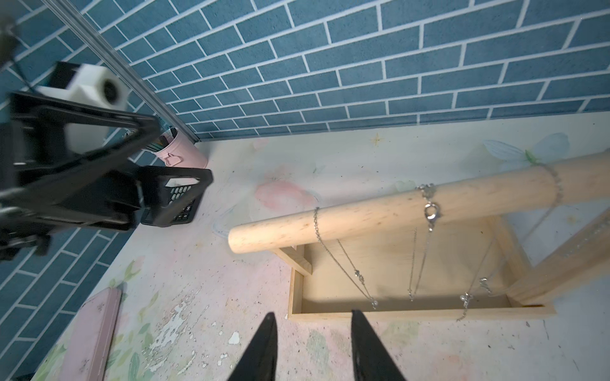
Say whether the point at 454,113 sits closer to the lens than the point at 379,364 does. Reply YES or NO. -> NO
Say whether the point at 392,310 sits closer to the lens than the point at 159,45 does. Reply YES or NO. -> YES
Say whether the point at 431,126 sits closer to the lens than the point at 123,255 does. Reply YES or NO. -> YES
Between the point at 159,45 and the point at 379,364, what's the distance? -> Between the point at 159,45 and the point at 379,364, the distance is 735 mm.
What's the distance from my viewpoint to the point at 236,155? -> The distance from the camera to the point at 236,155 is 653 mm.
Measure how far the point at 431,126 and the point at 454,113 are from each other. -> Taking depth into account, the point at 431,126 and the point at 454,113 are 52 mm apart.
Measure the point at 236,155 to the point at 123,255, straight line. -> The actual distance between the point at 236,155 and the point at 123,255 is close to 405 mm.
